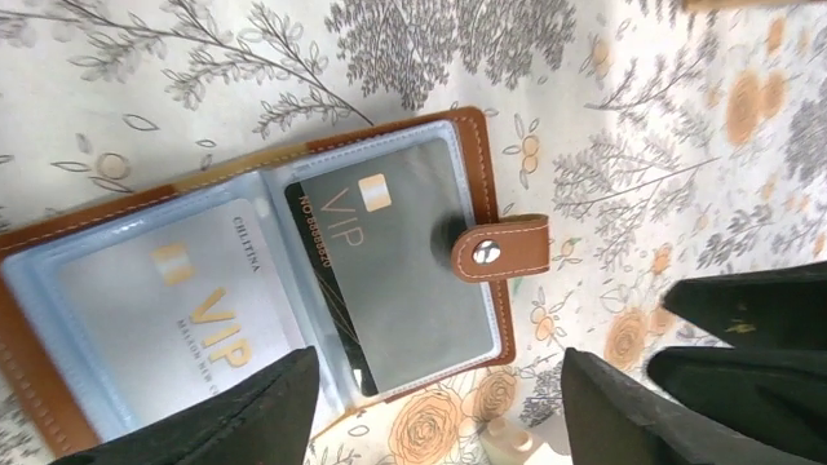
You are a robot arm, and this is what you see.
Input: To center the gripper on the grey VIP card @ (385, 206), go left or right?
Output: left
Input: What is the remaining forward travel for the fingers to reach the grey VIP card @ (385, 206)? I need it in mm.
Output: 55
